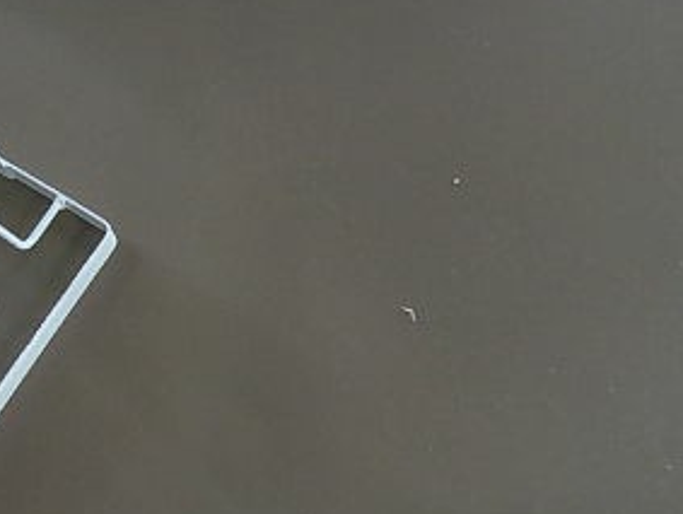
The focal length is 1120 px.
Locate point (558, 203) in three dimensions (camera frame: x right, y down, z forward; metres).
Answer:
(0.094, -0.023, 0.490)

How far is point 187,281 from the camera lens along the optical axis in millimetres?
475

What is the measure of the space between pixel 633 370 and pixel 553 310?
0.135 feet

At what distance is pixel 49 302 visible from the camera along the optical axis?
46.7cm

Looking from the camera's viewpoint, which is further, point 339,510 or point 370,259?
point 370,259

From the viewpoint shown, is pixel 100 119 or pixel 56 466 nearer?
pixel 56 466

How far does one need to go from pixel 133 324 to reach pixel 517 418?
0.164 m

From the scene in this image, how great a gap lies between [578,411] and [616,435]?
0.018m

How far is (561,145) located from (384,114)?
3.10 inches

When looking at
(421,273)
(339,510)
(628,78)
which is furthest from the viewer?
(628,78)

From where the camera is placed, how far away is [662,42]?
51.7 centimetres

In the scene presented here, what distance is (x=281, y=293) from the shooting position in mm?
474

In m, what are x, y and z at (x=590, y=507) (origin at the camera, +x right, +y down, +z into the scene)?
(0.100, 0.101, 0.448)

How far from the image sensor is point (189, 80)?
0.505 m

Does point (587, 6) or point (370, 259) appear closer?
point (370, 259)

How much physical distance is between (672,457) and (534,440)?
0.185 feet

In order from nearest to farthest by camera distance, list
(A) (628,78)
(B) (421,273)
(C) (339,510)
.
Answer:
(C) (339,510) → (B) (421,273) → (A) (628,78)

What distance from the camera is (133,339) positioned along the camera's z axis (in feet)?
1.529

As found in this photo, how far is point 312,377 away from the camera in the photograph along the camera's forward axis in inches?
18.21

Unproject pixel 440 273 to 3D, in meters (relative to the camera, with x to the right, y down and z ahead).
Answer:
(0.042, 0.007, 0.478)

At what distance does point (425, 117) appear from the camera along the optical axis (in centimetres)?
50.2

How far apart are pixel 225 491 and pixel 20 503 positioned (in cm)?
8.2

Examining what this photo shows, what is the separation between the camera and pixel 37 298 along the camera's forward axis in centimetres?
46.7
